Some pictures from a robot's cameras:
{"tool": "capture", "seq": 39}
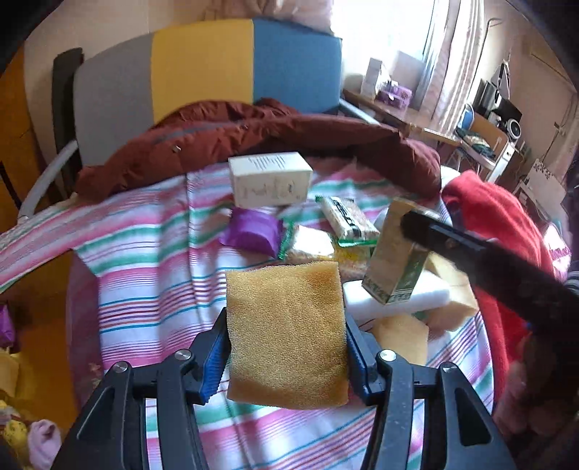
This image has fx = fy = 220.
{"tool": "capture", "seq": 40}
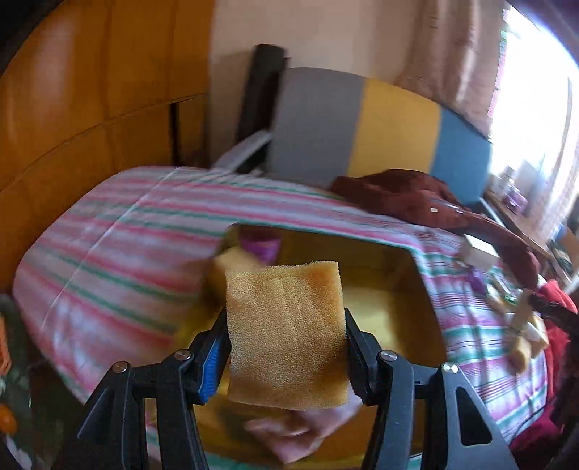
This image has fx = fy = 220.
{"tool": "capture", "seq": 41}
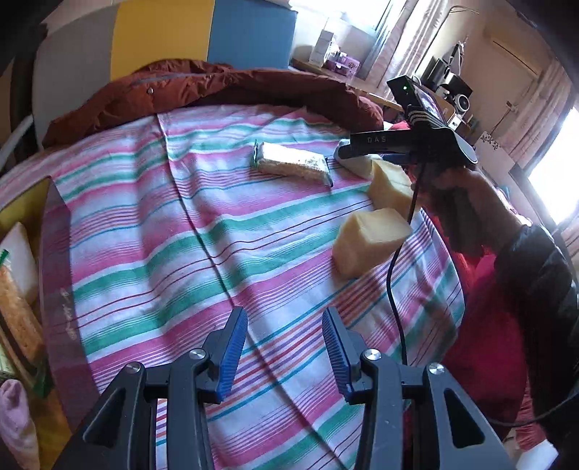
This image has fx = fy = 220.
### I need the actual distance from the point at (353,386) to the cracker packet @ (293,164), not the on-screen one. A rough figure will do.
10 inches

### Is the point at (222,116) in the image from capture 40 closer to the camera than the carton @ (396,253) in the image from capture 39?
No

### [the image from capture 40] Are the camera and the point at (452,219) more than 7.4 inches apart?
Yes

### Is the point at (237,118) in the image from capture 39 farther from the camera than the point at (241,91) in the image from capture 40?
No

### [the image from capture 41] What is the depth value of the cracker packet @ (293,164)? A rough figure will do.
10 inches

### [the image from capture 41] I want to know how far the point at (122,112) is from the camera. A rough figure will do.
9 inches

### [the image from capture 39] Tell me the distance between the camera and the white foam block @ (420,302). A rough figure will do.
7 inches

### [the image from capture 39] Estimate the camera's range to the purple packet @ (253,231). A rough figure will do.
9 inches

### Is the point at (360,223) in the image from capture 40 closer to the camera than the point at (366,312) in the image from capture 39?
No

